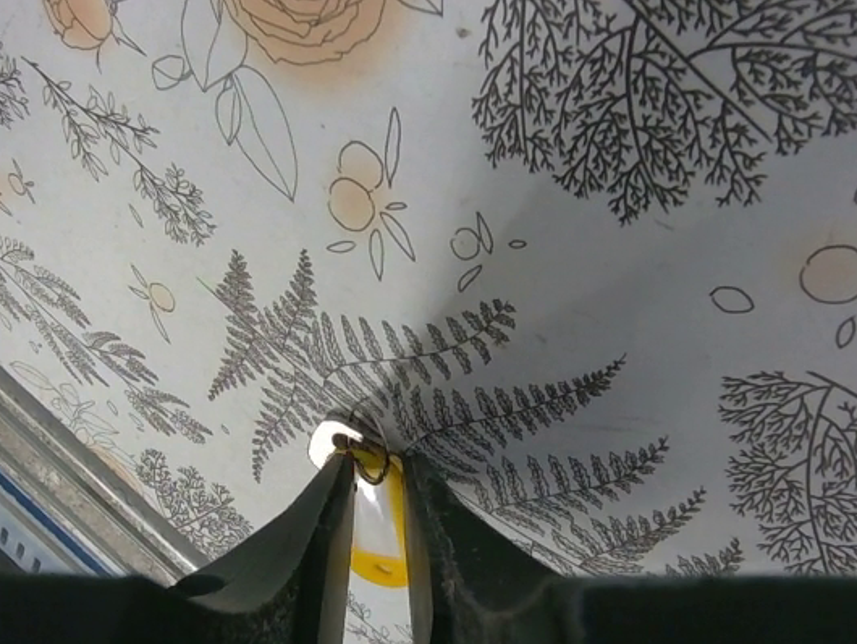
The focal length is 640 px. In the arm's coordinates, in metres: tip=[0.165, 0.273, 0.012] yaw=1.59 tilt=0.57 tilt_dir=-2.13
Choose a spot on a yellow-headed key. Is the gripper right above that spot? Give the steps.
Yellow-headed key: at (377, 533)
Going straight down, the gripper lands at: (387, 455)
Offset right in the image: about -0.003 m
Offset up in the image: about -0.028 m
Image right, in the arm's axes = (cos(yaw), sin(yaw)) = (cos(1.59), sin(1.59)) = (-0.019, 1.000)
Image up, in the arm's axes = (-sin(yaw), cos(yaw)) = (-1.000, -0.019)
Move = offset right * image right + offset up * image up = -0.003 * (-0.019, 1.000) + (-0.028) * (-1.000, -0.019) = (0.028, -0.002) m
New position = tip + move = (0.165, 0.273) + (0.028, -0.002) = (0.193, 0.271) m
Distance to move = sqrt(0.028^2 + (-0.002)^2) = 0.028 m
Lined up (within 0.02 m)? 0.028 >= 0.02, so no
